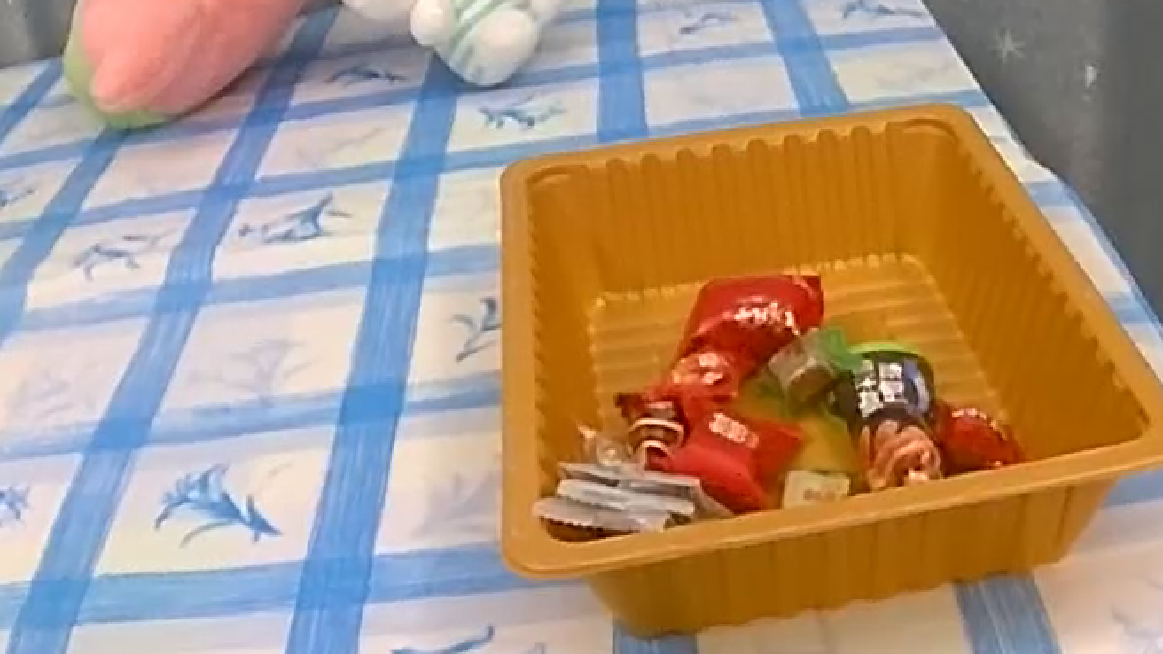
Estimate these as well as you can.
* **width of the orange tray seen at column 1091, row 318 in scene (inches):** 8
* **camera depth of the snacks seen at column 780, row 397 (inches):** 21
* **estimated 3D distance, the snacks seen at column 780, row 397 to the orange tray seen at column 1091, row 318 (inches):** 5
